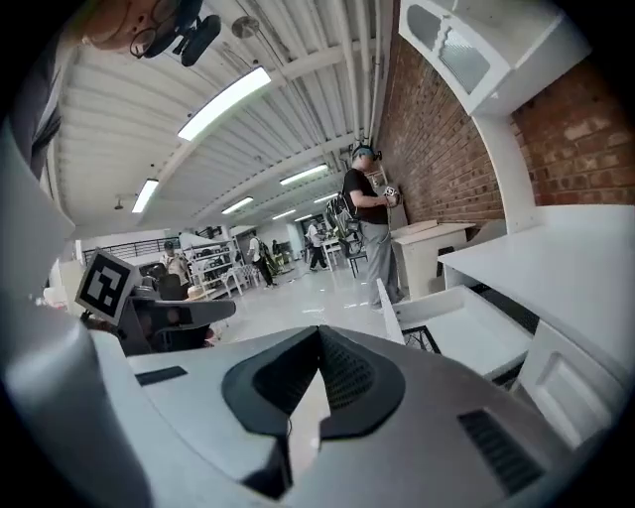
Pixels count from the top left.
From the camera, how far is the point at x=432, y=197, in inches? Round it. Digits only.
54

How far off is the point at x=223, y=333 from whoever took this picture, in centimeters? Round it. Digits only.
187

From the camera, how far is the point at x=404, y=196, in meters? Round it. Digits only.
2.22

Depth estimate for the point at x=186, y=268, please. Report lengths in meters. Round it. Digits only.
3.38

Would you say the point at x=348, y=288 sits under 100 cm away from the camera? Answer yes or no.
no

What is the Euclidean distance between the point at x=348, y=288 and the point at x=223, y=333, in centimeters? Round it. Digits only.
209

